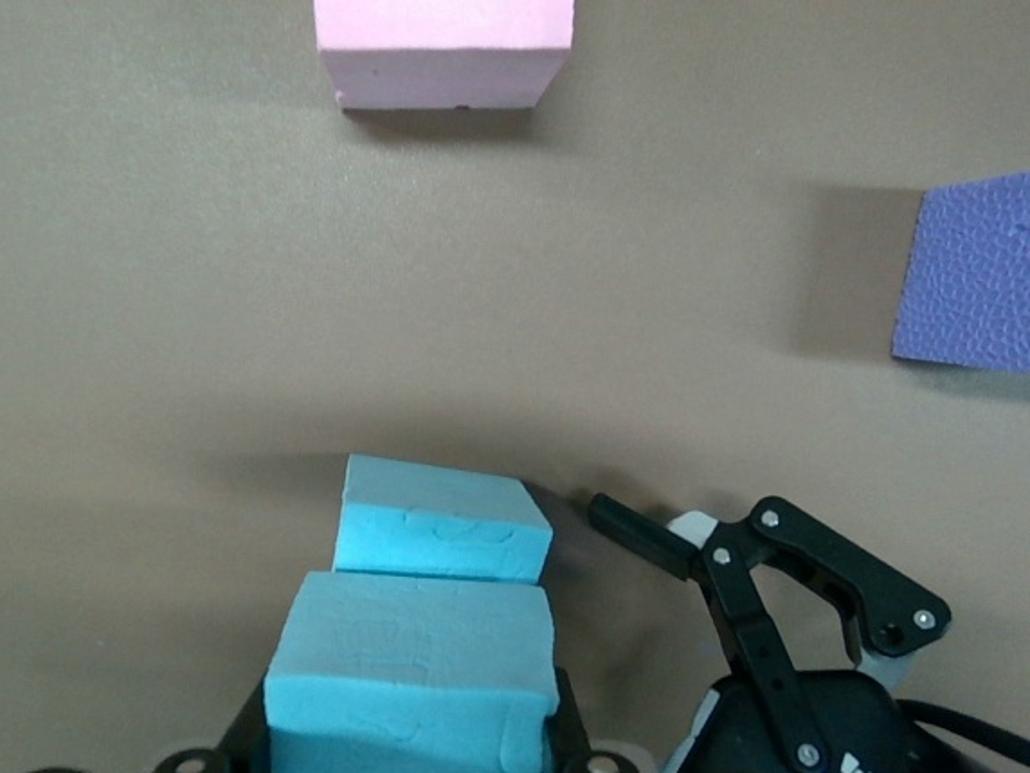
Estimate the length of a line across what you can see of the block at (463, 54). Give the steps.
Physical size ≈ 6.2 cm
Edge pixels: (321, 54), (568, 54)
Size in the image = 568 - 321 = 247 px
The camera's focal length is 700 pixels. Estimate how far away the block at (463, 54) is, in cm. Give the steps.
Distance = focal length × physical size / size in the image = 700 × 6.2 / 247 = 17.6 cm
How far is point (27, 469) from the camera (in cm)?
23.8
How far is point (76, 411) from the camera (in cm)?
23.6
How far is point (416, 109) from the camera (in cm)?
22.6
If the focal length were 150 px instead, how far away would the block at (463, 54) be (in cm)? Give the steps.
Distance = focal length × physical size / size in the image = 150 × 6.2 / 247 = 3.8 cm
